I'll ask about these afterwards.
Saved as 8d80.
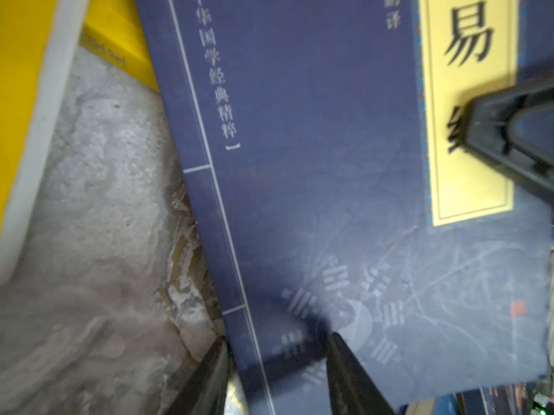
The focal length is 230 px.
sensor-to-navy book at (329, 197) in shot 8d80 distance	3.3 in
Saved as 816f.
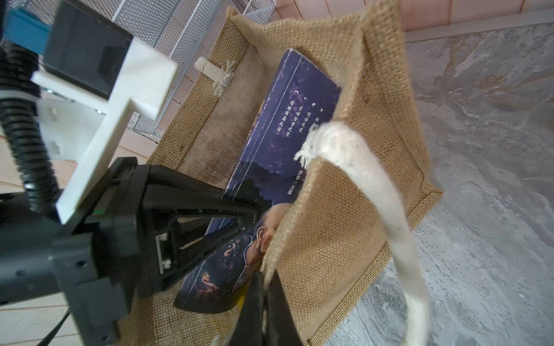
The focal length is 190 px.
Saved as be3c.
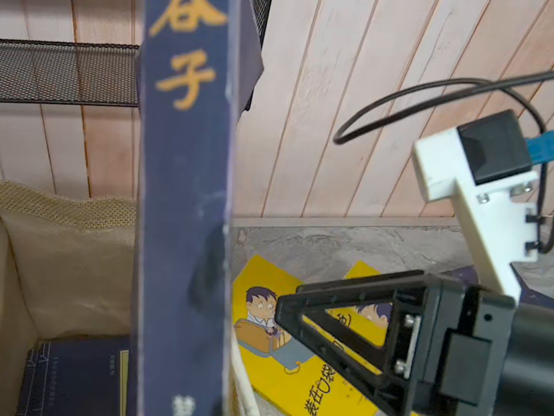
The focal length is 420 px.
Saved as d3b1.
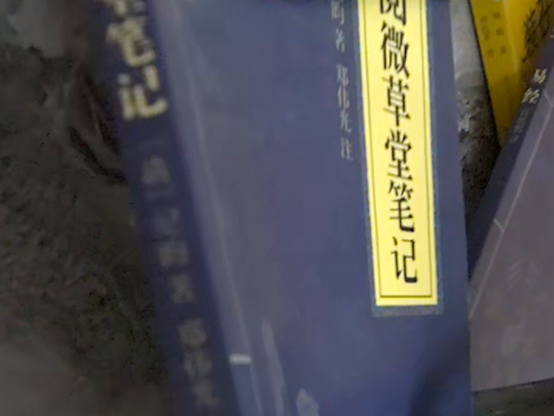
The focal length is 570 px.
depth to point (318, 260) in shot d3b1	4.9 in
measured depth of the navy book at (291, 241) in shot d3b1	4.7 in
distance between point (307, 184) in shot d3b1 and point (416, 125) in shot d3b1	1.8 in
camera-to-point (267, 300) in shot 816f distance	2.9 in
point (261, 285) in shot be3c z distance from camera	21.3 in
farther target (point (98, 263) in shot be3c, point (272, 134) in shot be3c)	point (272, 134) in shot be3c
